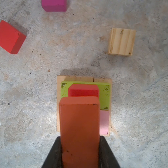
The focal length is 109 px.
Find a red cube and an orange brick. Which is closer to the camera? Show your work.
Red cube: at (8, 36), depth ≈ 14.6 cm
Orange brick: at (80, 123), depth ≈ 8.0 cm
Compare the depths: 8.0 < 14.6
Answer: orange brick
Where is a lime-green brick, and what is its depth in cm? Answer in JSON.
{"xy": [104, 96], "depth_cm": 13.1}
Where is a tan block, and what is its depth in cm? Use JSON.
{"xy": [121, 42], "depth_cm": 13.9}
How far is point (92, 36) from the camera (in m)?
0.154
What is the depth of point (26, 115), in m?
0.172
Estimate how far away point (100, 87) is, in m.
0.131
